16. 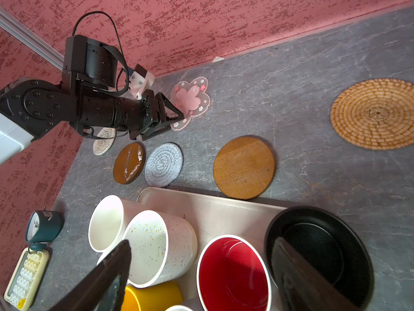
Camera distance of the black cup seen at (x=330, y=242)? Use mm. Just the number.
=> 226
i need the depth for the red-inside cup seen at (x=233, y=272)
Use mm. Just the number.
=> 259
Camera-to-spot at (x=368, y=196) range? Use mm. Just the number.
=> 235
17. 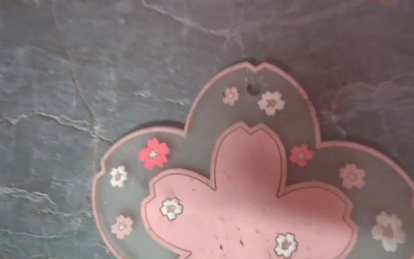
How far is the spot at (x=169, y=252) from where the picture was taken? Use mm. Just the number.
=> 148
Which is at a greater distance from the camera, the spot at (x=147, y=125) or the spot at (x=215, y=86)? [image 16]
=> spot at (x=215, y=86)
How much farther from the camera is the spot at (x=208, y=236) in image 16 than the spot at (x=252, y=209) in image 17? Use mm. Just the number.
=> 162
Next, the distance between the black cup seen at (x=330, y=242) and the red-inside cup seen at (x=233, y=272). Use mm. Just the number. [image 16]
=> 132
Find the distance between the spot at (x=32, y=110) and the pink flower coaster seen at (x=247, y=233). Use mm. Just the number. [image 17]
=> 133
